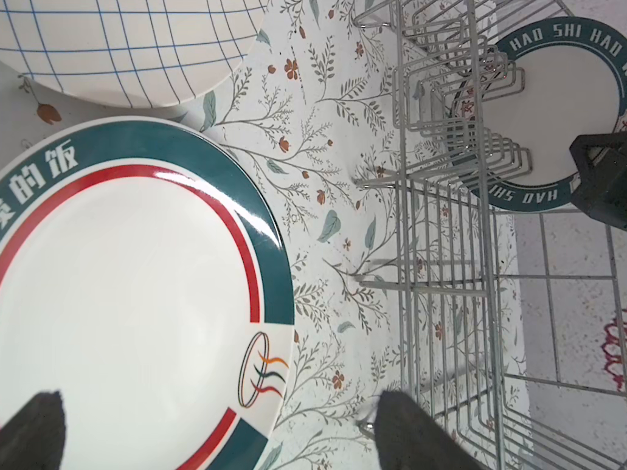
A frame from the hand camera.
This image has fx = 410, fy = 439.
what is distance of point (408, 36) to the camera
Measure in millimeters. Looks like 405 millimeters.
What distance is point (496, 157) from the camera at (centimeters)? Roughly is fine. I'd say 51 centimeters.
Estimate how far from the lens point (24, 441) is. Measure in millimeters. Roughly 66 millimeters.
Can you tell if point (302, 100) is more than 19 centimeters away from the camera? yes
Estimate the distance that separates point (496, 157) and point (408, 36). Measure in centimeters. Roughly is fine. About 18 centimeters, straight-line.
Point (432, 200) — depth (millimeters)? Roughly 463 millimeters from the viewpoint.
